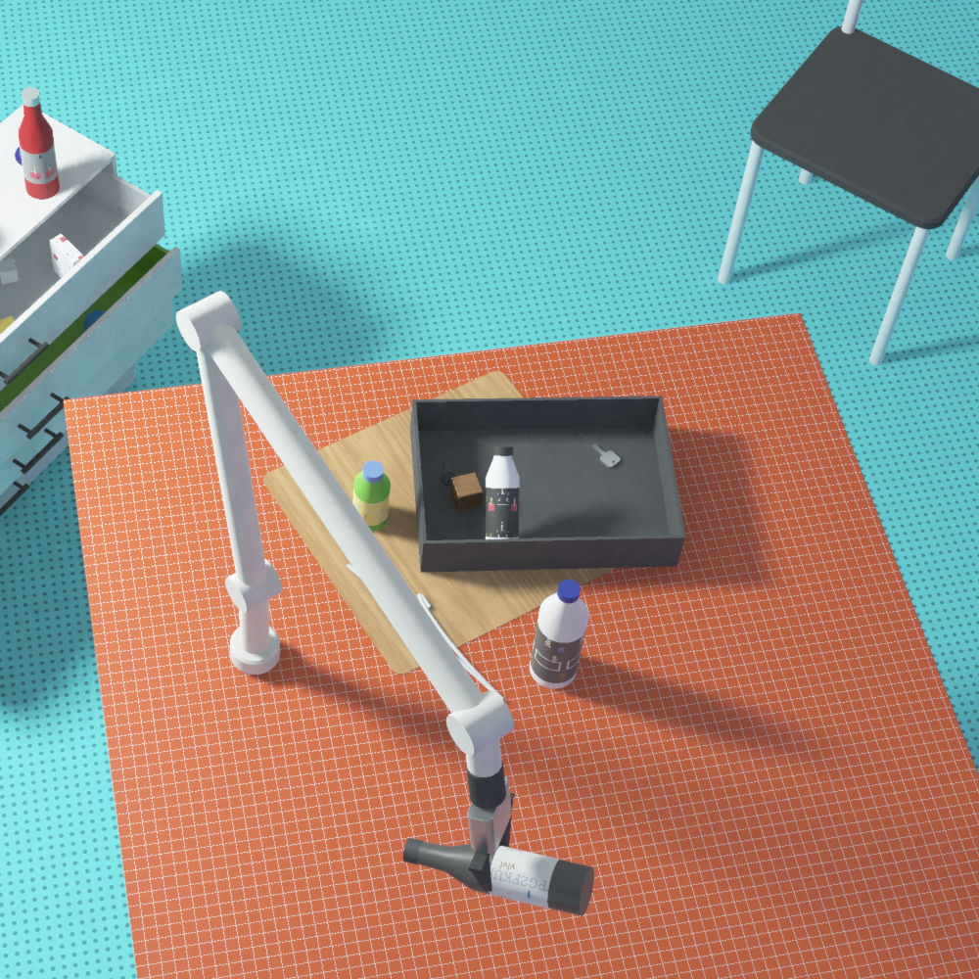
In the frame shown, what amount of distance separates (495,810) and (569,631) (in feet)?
1.484

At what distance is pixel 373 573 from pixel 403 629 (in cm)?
7.4

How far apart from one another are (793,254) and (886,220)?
0.253m

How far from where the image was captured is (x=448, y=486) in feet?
10.414

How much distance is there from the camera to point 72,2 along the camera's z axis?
198.07 inches

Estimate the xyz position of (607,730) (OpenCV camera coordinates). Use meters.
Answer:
(0.165, 0.337, 2.958)

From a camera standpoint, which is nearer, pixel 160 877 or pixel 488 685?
pixel 160 877

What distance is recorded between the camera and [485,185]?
4792 millimetres

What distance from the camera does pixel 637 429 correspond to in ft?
10.712

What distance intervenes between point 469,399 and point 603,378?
256 mm

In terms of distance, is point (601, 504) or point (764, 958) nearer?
point (764, 958)

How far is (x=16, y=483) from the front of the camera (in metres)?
4.131

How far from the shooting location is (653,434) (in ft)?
10.702

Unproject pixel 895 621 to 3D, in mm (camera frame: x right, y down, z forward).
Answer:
(594, 193, 3102)

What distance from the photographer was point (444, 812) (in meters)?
2.865

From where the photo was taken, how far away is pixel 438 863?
8.472 ft

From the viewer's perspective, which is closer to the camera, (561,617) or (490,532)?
(561,617)
